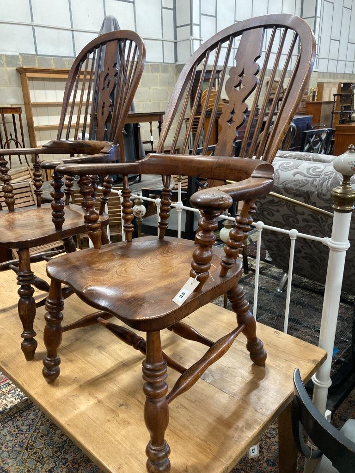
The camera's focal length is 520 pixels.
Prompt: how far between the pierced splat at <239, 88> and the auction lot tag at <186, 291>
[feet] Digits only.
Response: 2.3

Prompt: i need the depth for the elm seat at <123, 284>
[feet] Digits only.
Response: 4.2

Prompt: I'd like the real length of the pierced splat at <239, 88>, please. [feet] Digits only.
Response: 1.3

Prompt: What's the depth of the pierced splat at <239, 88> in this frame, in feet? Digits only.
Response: 5.1

